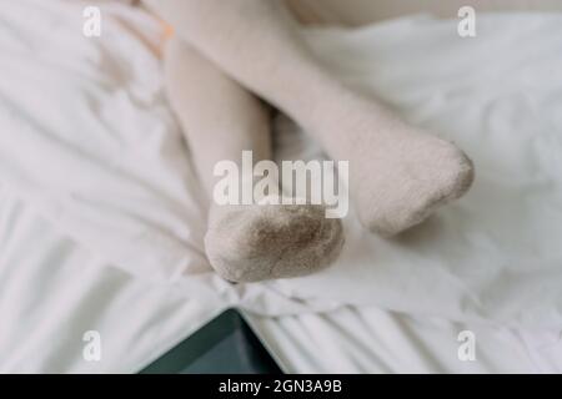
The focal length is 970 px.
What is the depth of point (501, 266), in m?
0.652
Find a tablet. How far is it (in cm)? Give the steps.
Pixel: (219, 350)
Opposite edges: (140, 372), (264, 346)
Apparent size = √((264 - 140)² + (372 - 346)²) = 127 px
Real size ≈ 8.6 cm
Depth = focal length · real size / apparent size = 970 · 8.6 / 127 = 65.7 cm
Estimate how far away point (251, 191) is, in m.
0.661
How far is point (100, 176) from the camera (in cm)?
71.5
